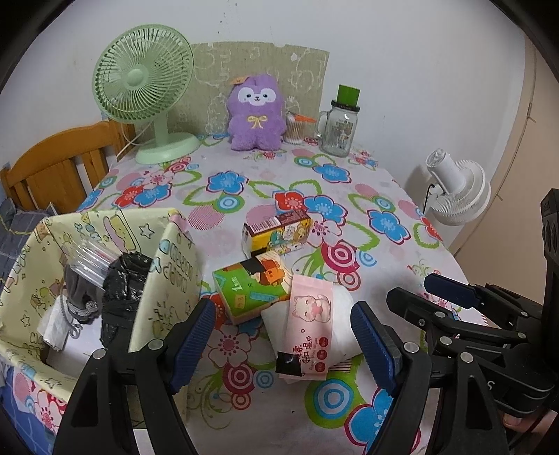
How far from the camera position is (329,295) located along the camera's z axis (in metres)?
0.19

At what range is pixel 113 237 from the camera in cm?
15.4

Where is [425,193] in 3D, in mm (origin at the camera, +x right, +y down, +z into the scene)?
(666, -237, 814)

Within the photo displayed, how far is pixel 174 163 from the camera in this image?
40.8cm

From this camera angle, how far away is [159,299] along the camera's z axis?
10.8cm

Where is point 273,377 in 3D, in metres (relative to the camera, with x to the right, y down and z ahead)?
(-0.007, 0.115, 0.161)

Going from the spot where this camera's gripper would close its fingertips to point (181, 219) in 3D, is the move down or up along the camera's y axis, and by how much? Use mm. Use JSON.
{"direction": "up", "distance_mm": 54}

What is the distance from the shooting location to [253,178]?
382 millimetres

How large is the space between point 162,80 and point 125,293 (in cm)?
37.3

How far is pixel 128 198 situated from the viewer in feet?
1.02

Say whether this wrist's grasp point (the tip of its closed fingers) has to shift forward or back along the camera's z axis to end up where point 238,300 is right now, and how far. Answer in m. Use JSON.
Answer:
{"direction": "forward", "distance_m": 0.055}

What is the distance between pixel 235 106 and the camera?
0.43 metres

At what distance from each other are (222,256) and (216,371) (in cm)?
13.4

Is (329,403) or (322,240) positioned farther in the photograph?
(322,240)

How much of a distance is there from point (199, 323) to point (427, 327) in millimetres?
127

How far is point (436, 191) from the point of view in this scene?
0.61 meters

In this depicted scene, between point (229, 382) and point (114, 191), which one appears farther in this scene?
point (114, 191)

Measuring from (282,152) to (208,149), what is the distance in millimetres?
182

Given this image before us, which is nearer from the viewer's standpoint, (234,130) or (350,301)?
(350,301)

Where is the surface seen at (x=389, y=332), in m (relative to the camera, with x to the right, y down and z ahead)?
(0.049, 0.040, 0.083)

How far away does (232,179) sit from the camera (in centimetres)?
36.8

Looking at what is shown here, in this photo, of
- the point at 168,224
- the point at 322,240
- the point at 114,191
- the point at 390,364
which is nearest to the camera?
the point at 390,364

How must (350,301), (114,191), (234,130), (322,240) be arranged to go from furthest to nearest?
(234,130), (114,191), (322,240), (350,301)

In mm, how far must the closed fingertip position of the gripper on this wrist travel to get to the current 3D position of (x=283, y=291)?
67

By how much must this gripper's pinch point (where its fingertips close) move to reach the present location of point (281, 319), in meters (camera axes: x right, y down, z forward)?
(0.000, 0.029, 0.048)

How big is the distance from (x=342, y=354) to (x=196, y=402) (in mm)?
135

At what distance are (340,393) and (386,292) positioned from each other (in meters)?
0.13
